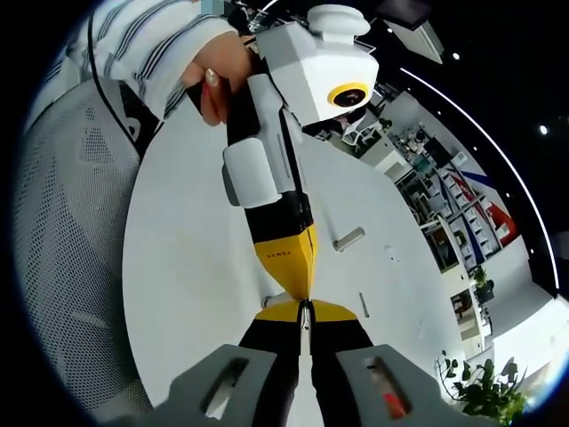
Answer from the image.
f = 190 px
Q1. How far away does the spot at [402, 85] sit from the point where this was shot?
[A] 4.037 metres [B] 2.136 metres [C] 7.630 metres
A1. A

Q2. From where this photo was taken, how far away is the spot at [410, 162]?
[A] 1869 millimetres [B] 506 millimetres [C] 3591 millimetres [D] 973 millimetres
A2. C

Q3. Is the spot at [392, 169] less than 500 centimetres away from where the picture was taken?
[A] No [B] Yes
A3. B

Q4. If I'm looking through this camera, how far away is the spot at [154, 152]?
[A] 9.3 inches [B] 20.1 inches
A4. A

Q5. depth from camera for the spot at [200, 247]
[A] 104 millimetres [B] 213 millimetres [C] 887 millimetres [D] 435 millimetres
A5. B

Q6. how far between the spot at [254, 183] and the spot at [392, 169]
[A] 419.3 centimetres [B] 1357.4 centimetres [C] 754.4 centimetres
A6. A

